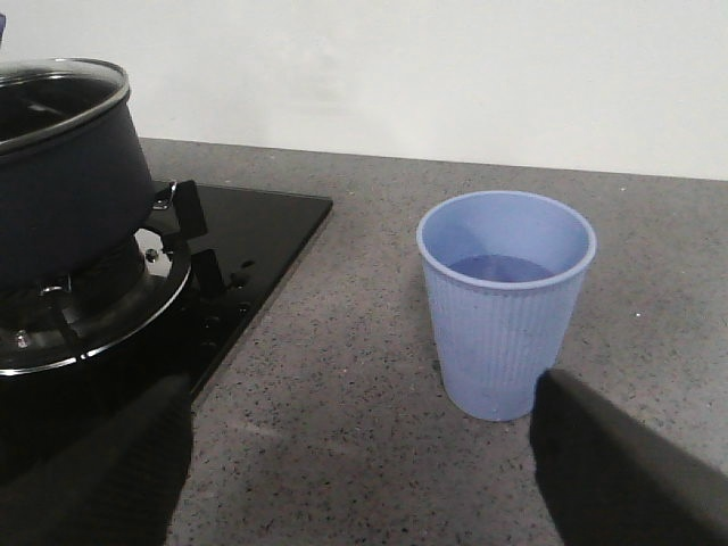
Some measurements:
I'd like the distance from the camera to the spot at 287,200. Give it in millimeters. ~510 mm.
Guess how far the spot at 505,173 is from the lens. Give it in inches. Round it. ~21 in.
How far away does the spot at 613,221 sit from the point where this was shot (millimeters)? ~453 mm.
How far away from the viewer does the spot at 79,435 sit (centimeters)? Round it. ~32 cm.
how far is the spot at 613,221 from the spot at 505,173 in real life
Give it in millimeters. ~115 mm.
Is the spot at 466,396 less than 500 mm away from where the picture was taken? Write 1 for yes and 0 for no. 1
